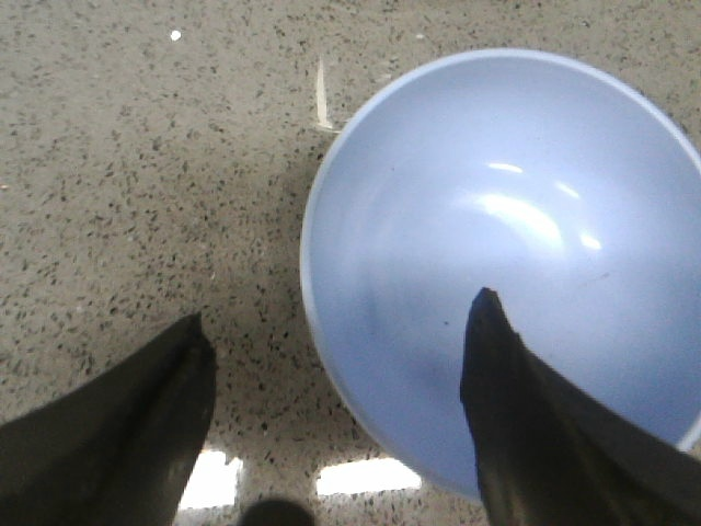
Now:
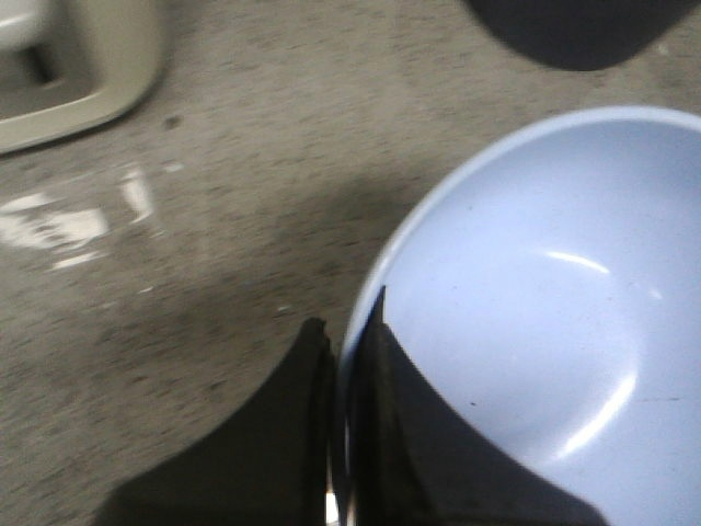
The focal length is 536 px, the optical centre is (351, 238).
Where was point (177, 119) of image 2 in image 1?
out of view
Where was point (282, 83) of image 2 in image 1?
out of view
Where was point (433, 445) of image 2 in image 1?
on the gripper
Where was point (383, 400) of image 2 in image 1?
on the gripper
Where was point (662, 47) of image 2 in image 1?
out of view
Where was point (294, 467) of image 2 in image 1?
on the gripper
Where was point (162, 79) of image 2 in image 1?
out of view
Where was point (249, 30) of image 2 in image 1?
out of view
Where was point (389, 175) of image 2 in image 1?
out of view
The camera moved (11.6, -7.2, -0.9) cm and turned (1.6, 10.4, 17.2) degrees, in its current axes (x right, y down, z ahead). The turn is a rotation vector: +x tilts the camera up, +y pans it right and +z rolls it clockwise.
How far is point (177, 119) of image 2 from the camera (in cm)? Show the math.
Match in image 1: out of view, so can't triangulate
Depth ≈ 27.3 cm
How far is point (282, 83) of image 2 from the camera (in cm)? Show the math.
Match in image 1: out of view, so can't triangulate
Depth ≈ 29.2 cm
